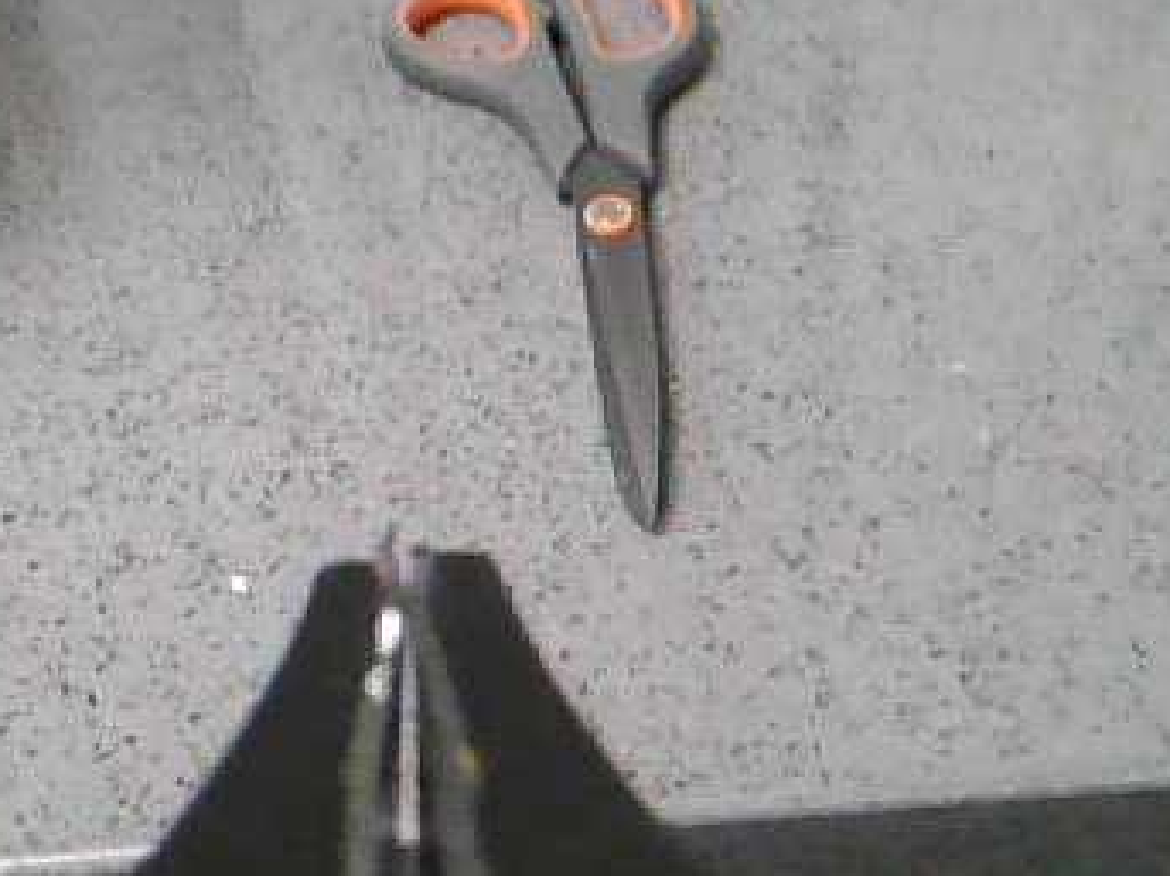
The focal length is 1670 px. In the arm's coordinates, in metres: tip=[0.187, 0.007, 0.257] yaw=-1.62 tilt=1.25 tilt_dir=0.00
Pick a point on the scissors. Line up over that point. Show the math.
Scissors: at (585, 141)
Going straight down, the gripper lands: below the image
Error right in the image ≈ 0.022 m
Error up in the image ≈ 0.235 m
Image right, in the arm's axes = (cos(yaw), sin(yaw)) = (cos(-1.62), sin(-1.62)) = (-0.049, -0.999)
Image up, in the arm's axes = (-sin(yaw), cos(yaw)) = (0.999, -0.049)
Move = error right × image right + error up × image up = 0.022 × (-0.049, -0.999) + 0.235 × (0.999, -0.049) = (0.234, -0.033) m
New position = tip + move = (0.187, 0.007) + (0.234, -0.033) = (0.421, -0.026) m
Distance to move = √(0.234² + (-0.033)²) = 0.236 m
Lined up to begin with (within 0.02 m)? 0.236 ≥ 0.02, so no
